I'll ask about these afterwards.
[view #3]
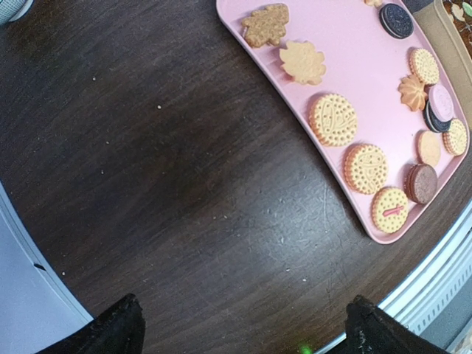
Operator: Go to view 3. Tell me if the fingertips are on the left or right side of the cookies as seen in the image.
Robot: Left
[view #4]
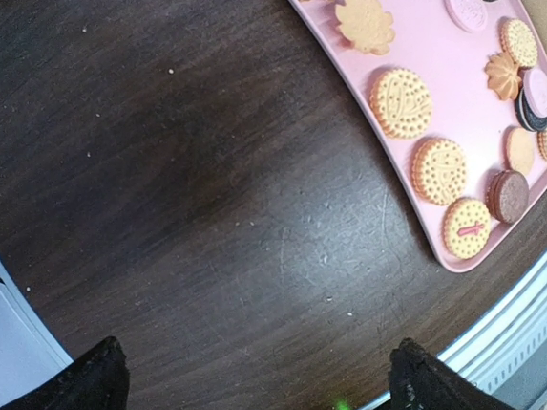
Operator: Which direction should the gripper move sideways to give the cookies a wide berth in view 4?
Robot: Left
